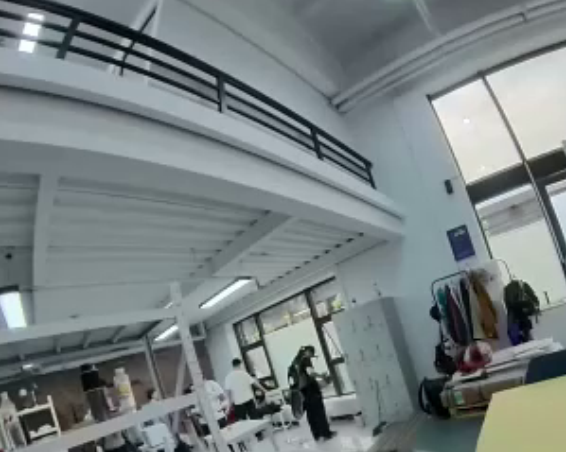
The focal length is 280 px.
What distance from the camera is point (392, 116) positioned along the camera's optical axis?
4.473 metres

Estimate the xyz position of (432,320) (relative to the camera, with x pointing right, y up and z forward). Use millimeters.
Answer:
(2010, -1248, 3419)

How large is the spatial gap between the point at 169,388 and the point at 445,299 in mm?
5775

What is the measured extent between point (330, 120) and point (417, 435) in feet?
14.829

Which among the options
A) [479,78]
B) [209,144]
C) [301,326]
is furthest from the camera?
[301,326]

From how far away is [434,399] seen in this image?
223.8 cm

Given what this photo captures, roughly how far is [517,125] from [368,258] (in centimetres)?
301.3

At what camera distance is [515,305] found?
2.346 metres

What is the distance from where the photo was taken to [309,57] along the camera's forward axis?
4.341 meters

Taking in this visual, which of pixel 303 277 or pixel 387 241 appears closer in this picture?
pixel 387 241

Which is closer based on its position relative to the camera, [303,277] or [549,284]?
[549,284]

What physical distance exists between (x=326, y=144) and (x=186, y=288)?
2697mm

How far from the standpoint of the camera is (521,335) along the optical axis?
227.1cm

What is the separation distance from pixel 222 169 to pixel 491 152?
359.4 cm

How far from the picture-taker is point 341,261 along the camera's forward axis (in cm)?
470.4

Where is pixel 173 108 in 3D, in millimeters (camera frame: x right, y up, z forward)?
(-676, 710, 1854)

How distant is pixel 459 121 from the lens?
390.7 centimetres

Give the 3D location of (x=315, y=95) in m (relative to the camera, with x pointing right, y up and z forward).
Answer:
(0.392, 2.010, 4.560)

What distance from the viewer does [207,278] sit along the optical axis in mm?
3859

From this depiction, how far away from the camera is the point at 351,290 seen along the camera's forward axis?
14.740 feet

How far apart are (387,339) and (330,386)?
2.062 meters

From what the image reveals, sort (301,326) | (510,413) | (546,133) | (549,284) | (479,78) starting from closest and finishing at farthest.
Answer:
1. (510,413)
2. (549,284)
3. (546,133)
4. (479,78)
5. (301,326)

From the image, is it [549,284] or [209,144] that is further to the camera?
[549,284]
